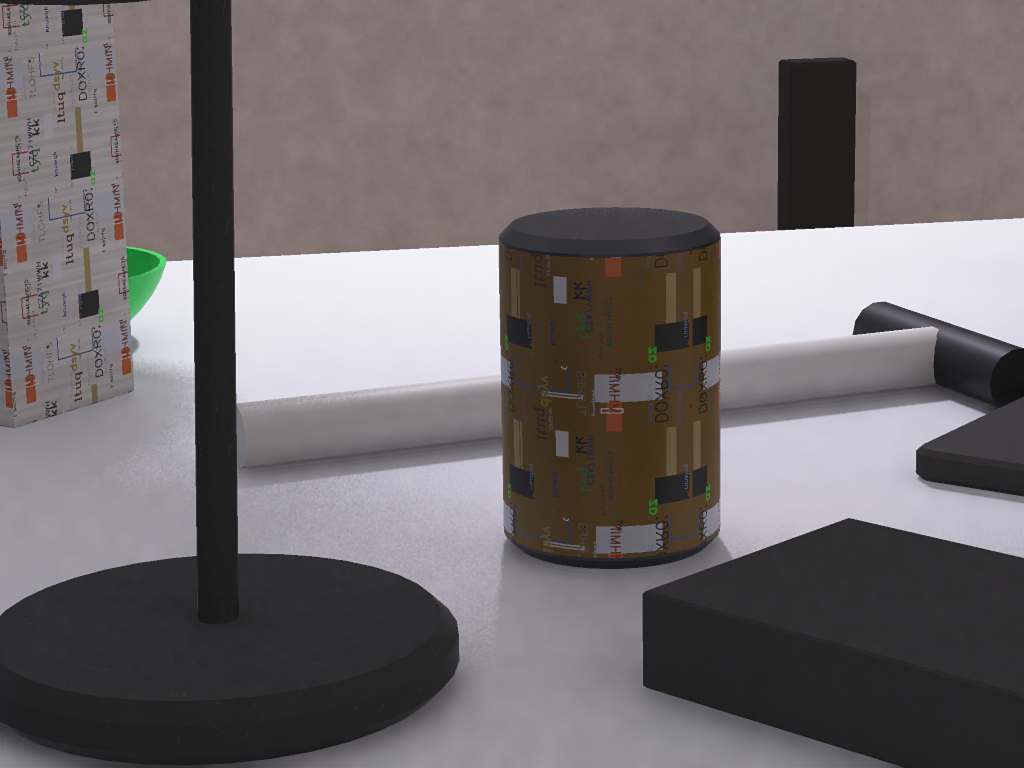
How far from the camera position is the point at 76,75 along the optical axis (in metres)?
1.00

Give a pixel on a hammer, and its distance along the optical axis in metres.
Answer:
[746,382], 0.988 metres

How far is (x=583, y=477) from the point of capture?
0.78 metres

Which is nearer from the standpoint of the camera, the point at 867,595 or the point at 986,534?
the point at 867,595

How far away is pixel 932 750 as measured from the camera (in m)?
0.62

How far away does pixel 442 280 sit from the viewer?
4.242 ft

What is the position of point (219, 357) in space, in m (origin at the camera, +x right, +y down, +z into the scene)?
(-0.084, -0.008, 0.692)

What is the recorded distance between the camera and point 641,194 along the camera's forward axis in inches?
165.39

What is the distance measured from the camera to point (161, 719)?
629 millimetres

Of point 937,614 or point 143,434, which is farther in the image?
point 143,434

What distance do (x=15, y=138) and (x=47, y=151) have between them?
0.064 ft

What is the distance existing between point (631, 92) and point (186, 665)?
356.1 centimetres

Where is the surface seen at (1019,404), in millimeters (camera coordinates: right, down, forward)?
(201, 8, 953)

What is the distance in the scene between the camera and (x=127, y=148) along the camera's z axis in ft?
13.50

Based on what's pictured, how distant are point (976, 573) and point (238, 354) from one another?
51.1 cm

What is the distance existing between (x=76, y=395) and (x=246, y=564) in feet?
0.98

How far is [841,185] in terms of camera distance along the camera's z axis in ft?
12.75

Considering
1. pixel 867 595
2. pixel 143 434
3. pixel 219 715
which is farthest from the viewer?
pixel 143 434
